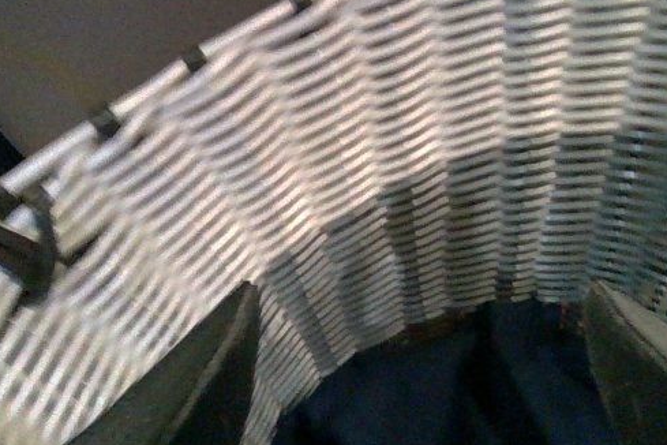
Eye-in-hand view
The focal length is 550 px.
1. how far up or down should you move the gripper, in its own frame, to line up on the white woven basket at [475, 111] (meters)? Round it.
0.04m down
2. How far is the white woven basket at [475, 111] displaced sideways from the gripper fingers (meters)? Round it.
0.05m to the right
